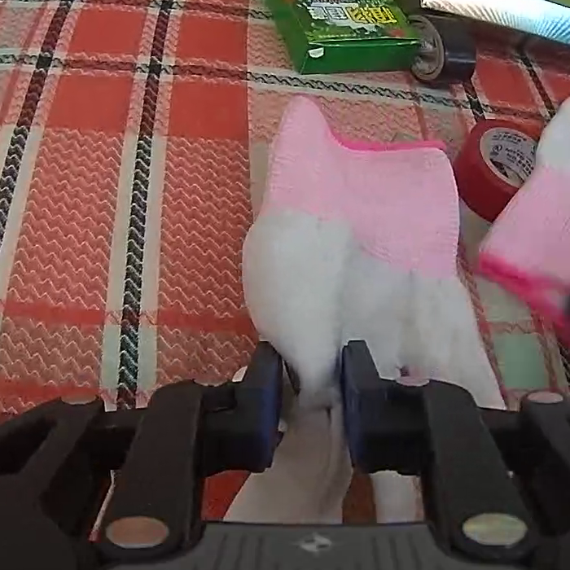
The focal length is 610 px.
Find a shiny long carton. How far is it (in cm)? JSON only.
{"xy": [527, 16], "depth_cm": 30.1}
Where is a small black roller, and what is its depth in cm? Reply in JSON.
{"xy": [441, 57], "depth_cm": 27.1}
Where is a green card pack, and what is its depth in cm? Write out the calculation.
Position in the image: (344, 20)
Opposite edges: (275, 23), (408, 18)
Size in pixels = sqrt((408 - 275)^2 + (23 - 18)^2) = 133 px
Real size: about 6.6 cm
Distance = focal length * real size / size in pixels = 610 * 6.6 / 133 = 30.3 cm
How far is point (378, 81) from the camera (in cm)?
28.4
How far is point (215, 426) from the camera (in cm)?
9.2
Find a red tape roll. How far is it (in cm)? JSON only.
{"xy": [498, 167], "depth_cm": 23.9}
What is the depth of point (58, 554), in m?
0.053
